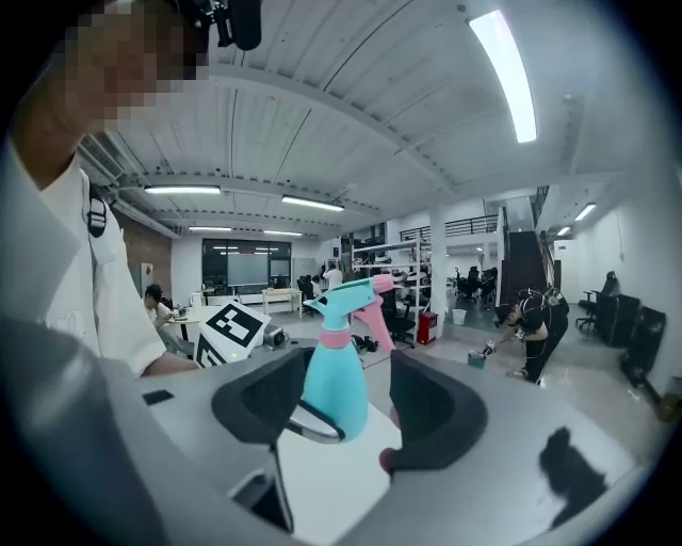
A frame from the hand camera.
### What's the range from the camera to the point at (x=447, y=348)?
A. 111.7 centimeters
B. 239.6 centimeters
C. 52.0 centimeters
B. 239.6 centimeters

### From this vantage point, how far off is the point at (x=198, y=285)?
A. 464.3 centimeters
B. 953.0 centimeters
A. 464.3 centimeters

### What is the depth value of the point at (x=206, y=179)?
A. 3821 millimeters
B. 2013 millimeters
B. 2013 millimeters

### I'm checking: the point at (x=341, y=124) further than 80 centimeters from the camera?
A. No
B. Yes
B. Yes

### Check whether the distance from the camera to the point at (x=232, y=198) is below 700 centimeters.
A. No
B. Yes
B. Yes

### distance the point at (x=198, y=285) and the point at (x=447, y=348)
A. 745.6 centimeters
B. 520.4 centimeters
A. 745.6 centimeters

